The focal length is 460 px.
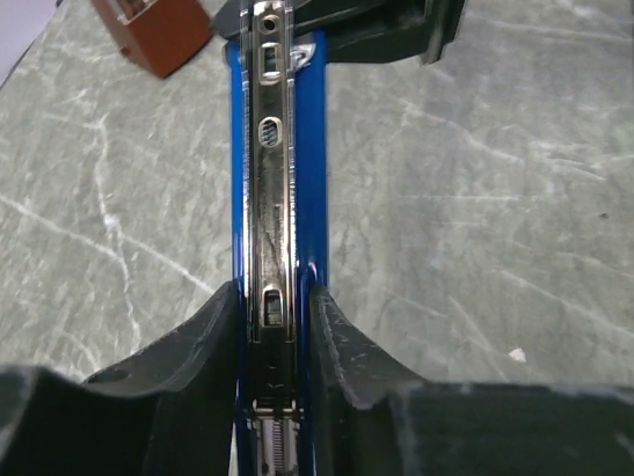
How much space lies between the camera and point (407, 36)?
18.5cm

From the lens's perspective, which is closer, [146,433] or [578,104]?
[146,433]

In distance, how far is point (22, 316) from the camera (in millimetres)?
395

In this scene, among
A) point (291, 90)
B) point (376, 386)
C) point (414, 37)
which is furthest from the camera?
point (414, 37)

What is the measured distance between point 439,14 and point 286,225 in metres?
0.110

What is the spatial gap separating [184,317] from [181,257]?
55 mm

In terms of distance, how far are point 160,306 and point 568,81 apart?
1.258 feet

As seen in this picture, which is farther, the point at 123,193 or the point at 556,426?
the point at 123,193

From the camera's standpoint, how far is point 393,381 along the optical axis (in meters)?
0.075

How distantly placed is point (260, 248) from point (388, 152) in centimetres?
27.2

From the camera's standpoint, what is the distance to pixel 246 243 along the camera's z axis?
5.50 inches

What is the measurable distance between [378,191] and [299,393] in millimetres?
259

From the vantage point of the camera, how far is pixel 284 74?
0.146 m

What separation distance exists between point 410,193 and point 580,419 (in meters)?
0.339

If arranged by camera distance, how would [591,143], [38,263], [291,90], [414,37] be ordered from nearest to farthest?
[291,90] < [414,37] < [591,143] < [38,263]

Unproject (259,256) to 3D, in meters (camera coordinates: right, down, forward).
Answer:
(-0.018, 0.006, 0.138)

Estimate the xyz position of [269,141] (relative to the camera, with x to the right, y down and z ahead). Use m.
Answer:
(-0.015, -0.030, 0.143)

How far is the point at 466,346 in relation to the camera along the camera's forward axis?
0.990ft

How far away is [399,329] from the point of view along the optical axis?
1.039 ft

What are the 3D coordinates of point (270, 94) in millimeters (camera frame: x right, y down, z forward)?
(-15, -46, 145)

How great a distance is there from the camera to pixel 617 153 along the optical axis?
34.1cm

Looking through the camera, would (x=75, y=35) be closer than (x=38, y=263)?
No

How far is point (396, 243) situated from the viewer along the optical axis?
34.7 cm
